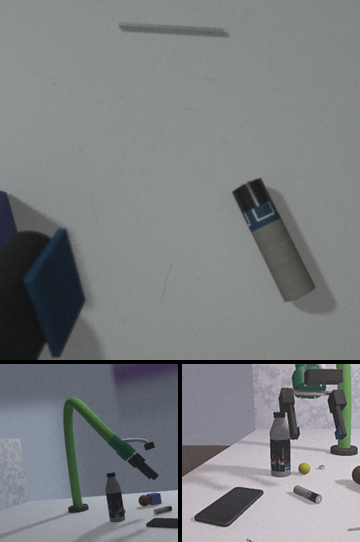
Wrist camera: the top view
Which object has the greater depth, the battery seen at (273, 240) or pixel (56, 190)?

pixel (56, 190)

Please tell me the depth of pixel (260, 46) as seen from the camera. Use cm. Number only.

23.5

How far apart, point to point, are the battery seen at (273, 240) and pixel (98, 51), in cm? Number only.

15.5

